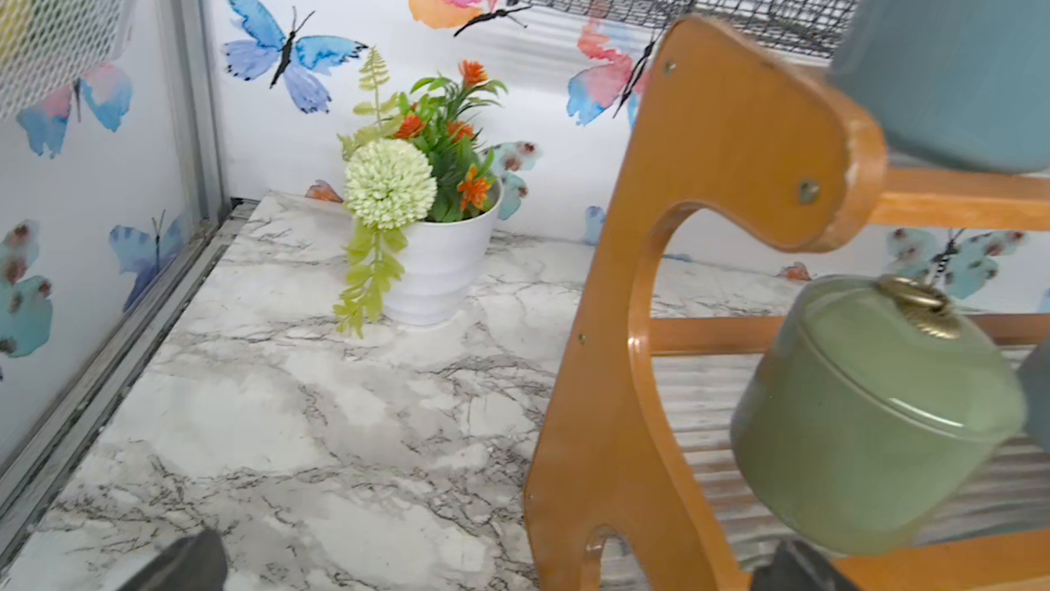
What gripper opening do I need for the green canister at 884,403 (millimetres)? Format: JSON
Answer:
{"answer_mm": 94}
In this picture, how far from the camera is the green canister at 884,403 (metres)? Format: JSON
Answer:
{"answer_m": 0.183}
